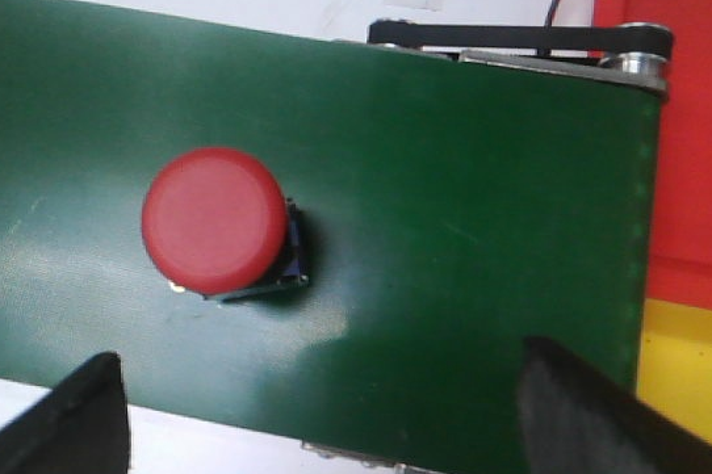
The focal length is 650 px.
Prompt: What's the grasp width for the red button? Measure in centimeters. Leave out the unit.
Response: 3.8

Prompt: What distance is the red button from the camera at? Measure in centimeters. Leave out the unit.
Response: 16.6

